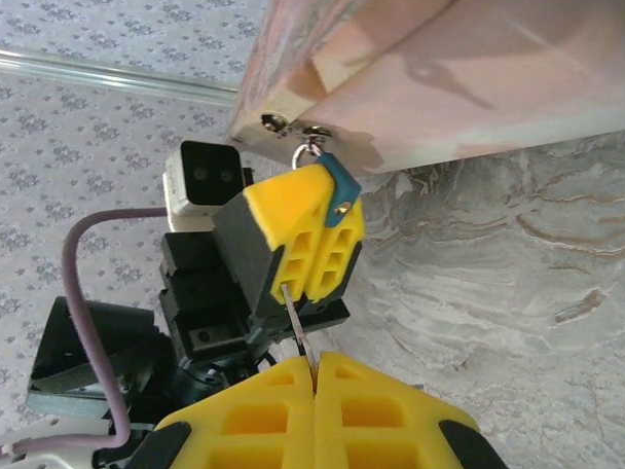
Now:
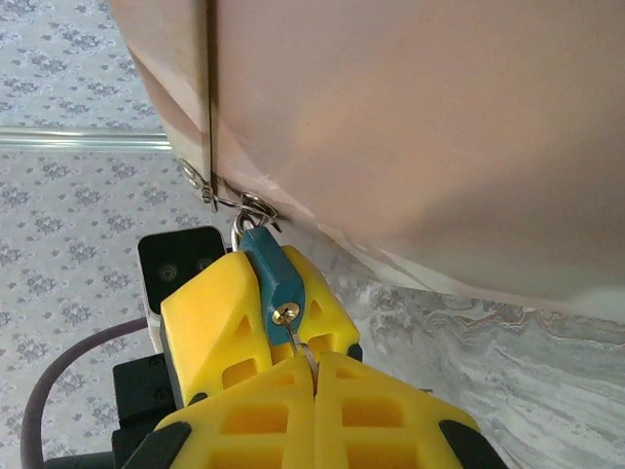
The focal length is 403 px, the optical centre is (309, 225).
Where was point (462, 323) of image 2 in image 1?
[374, 243]
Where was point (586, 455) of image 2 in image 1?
[443, 323]
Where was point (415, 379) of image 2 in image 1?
hidden
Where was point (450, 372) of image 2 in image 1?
[362, 285]
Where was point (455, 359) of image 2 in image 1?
[367, 274]
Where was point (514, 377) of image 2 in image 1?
[406, 279]
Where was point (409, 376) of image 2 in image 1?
hidden
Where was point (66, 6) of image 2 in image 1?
out of view
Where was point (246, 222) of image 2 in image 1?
moved
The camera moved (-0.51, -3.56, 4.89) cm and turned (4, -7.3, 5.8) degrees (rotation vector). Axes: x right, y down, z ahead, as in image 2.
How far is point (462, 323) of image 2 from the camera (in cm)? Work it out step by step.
Same point in image 1: (374, 243)
Lens distortion: small
With the camera's turn undone = (374, 243) rotated by (-4, 7.3, -5.8) degrees = (432, 263)
Parallax in y = 263 − 323 = -60 px
Pixels from centre = 263 − 225 = 38 px
Depth = (focal length × move down − pixels from centre × move ahead) / parallax = (403 × (-3.56) − 38 × 4.89) / (-60) = (-1434.68 − 185.82) / (-60) = -1620.5 / (-60) = 27.0 cm
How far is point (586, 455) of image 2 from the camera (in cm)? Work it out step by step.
Same point in image 1: (443, 323)
Lens distortion: small
With the camera's turn undone = (443, 323) rotated by (-4, 7.3, -5.8) degrees = (518, 342)
Parallax in y = 342 − 455 = -113 px
Pixels from centre = 342 − 225 = 117 px
Depth = (focal length × move down − pixels from centre × move ahead) / parallax = (403 × (-3.56) − 117 × 4.89) / (-113) = (-1434.68 − 572.13) / (-113) = -2006.81 / (-113) = 17.8 cm
